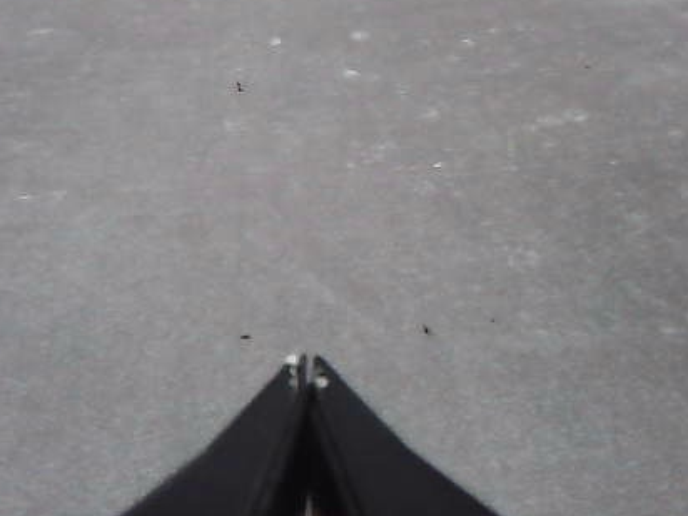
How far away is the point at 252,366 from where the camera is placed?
0.295 meters

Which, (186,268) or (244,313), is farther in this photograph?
(186,268)

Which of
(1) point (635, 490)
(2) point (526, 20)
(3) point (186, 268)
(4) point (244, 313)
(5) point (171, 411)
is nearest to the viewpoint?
(1) point (635, 490)

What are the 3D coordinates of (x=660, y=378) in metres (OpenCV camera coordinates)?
(0.117, 0.044, 0.291)

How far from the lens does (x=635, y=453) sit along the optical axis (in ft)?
0.865

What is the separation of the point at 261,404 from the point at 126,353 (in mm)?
206

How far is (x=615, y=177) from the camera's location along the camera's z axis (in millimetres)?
407

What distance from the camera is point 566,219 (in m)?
0.376

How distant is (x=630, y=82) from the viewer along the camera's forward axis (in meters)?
0.505

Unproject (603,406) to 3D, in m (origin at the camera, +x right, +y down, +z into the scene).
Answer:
(0.093, 0.053, 0.280)

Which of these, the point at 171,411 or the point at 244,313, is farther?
the point at 244,313

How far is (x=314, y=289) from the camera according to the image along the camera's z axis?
33.4cm

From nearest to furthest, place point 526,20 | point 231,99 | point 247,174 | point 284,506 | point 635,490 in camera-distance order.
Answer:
point 284,506 < point 635,490 < point 247,174 < point 231,99 < point 526,20

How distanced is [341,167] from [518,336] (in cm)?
15.4

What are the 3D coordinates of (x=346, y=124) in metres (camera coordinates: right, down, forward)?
(0.002, -0.082, 0.462)

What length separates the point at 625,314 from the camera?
12.59 inches

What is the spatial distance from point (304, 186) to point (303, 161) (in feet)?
0.091

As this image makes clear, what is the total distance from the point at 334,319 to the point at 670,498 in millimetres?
136

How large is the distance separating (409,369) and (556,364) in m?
0.056

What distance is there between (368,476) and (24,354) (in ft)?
0.813

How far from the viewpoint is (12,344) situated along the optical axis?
30.5 cm

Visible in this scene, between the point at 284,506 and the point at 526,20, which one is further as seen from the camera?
the point at 526,20

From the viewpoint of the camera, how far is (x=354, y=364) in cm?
29.6
